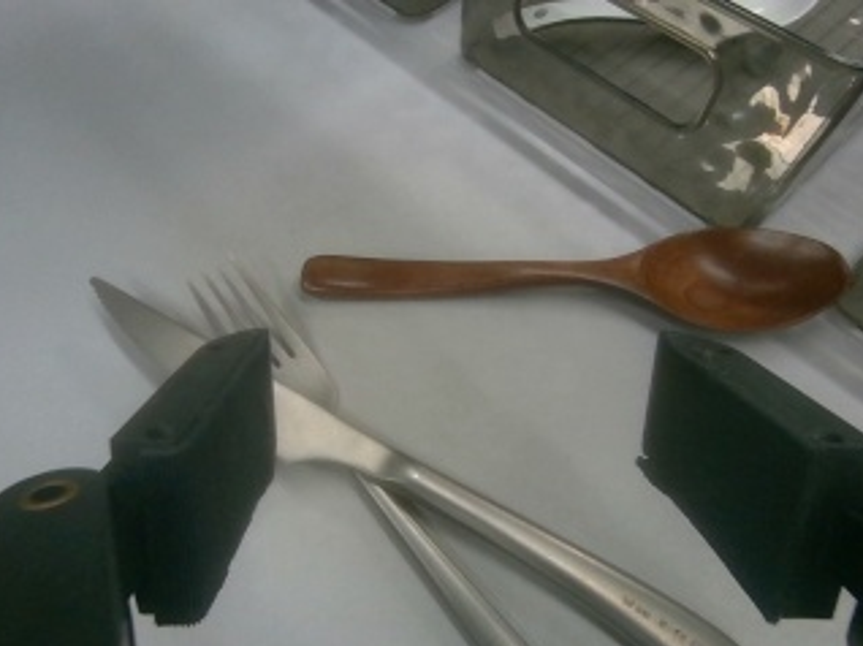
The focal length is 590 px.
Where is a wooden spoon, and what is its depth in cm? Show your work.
Location: (739, 278)
Edges: (302, 279), (848, 279)
Span in the image = 848 − 302 = 546 px
Real span ≈ 18.0 cm
Depth = focal length × real span / span in the image = 590 × 18.0 / 546 = 19.5 cm
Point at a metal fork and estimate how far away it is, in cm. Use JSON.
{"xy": [248, 313], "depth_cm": 21.3}
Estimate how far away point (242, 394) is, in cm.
8.3
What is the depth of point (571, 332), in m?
0.20
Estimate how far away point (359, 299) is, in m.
0.21
